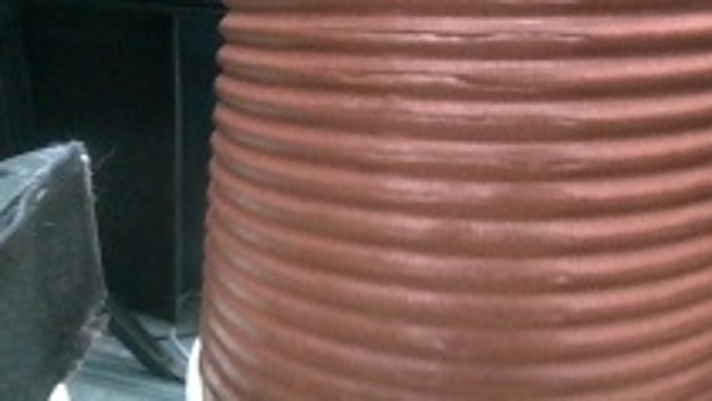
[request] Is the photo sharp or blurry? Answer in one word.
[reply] Blurry
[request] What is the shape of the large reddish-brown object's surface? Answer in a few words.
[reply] Curved, with horizontal ridges
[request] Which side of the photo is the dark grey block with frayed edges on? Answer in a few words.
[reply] The left side
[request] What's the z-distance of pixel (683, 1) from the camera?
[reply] Approximately 2.8 inches.
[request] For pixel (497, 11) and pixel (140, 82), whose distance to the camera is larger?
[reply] I think pixel (140, 82).
